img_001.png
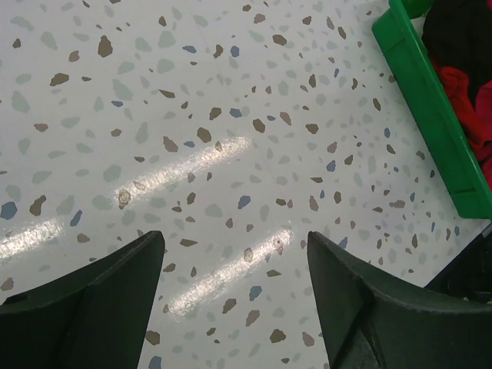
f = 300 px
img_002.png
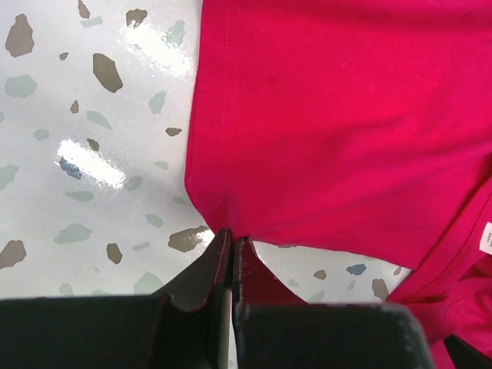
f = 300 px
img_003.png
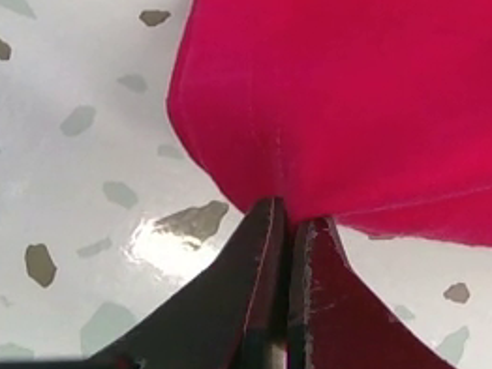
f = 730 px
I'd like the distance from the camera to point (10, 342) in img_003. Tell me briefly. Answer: I'd say 24.0 centimeters.
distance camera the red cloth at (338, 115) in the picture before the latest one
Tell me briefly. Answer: That's 19.3 centimeters.
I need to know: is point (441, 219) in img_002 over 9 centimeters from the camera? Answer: yes
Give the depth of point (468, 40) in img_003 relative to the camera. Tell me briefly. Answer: Estimated at 23.8 centimeters.
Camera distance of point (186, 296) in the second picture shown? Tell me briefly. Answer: Close to 7.2 centimeters.
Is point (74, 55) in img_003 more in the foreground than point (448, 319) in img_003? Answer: yes
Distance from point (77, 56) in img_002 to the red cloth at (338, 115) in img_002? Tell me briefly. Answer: Roughly 15.4 centimeters in a straight line.
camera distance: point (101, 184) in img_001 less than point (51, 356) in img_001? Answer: no
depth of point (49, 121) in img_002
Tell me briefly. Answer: It's roughly 16.1 centimeters from the lens.
